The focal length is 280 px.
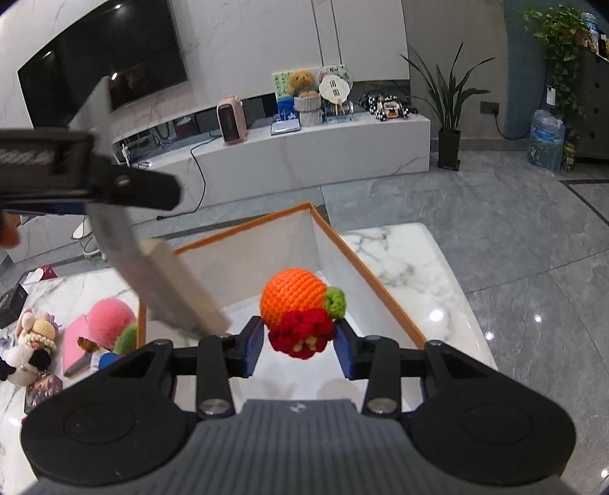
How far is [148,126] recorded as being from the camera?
55.71 inches

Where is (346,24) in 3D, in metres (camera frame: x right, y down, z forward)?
(0.245, -1.220, 1.121)

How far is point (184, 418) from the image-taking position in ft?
0.165

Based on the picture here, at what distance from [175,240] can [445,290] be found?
126.6 cm

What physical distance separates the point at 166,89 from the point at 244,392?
1.639m

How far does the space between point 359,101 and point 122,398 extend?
1699 millimetres

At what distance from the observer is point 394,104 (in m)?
1.282

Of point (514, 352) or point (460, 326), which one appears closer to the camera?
point (460, 326)

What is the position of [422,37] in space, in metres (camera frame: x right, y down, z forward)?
(0.692, -1.236, 1.141)

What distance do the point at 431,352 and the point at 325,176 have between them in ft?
4.704

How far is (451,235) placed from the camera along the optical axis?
3.373 ft

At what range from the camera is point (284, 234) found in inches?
13.69

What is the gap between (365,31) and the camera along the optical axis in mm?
1143

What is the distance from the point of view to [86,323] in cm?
36.8

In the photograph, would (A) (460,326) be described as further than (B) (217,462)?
Yes

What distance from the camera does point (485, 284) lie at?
0.817 meters

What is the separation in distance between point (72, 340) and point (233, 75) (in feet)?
4.795

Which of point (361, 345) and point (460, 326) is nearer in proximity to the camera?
point (361, 345)

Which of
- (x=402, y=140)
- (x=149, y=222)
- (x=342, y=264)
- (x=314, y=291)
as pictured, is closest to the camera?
(x=314, y=291)

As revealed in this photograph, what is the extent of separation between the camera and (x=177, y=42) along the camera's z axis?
1050 millimetres

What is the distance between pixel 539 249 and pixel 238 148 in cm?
145.1

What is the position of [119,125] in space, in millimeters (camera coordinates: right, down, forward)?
(-1113, -811, 1370)

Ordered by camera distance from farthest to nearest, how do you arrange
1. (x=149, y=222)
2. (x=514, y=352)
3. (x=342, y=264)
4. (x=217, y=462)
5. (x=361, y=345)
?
1. (x=149, y=222)
2. (x=514, y=352)
3. (x=342, y=264)
4. (x=361, y=345)
5. (x=217, y=462)
